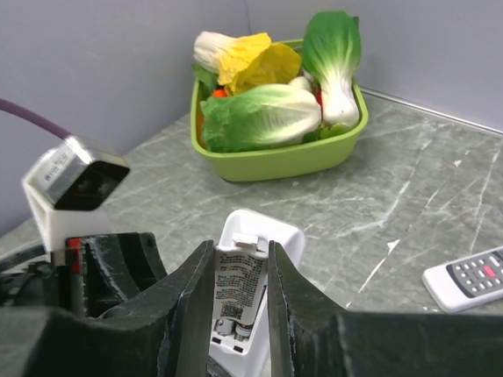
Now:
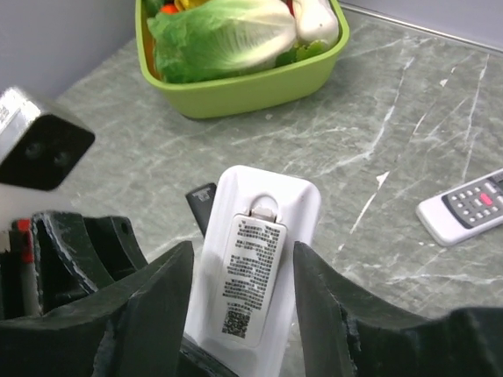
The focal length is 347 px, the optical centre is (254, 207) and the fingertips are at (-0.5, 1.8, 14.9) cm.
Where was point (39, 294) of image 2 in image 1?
[85, 299]
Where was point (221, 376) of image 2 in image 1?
[216, 373]
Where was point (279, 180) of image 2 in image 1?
[275, 225]
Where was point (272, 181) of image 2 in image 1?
[269, 225]
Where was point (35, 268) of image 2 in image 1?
[83, 280]
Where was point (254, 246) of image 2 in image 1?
[239, 268]
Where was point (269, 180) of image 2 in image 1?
[267, 224]
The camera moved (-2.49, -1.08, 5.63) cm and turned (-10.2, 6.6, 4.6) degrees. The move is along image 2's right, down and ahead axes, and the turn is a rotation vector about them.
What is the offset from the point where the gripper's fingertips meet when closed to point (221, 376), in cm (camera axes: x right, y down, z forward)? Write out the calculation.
In image 1: (216, 373)
Lens distortion: small
Without the rotation = (216, 373) rotated by (10.2, -6.6, -4.6) degrees = (189, 308)
Shift in y = 308 - 376 = -68 px
Pixels from centre = 308 - 207 = 101 px
Depth = (focal length * move down - pixels from centre * move ahead) / shift = (347 * (-1.08) - 101 * 5.63) / (-68) = (-374.76 - 568.63) / (-68) = -943.39 / (-68) = 13.9 cm
Right of the camera = (x - centre x) * depth / focal length = (221 - 254) * 13.9 / 347 = -1.3 cm
Down from the camera = (y - centre y) * depth / focal length = (376 - 207) * 13.9 / 347 = 6.8 cm
Offset = (right, down, depth) - fingertips = (-1.3, 6.8, 13.9) - (-0.5, 1.8, 14.9) = (-0.8, 5.0, -1.0) cm
If I closed now, would that point be between the fingertips? no
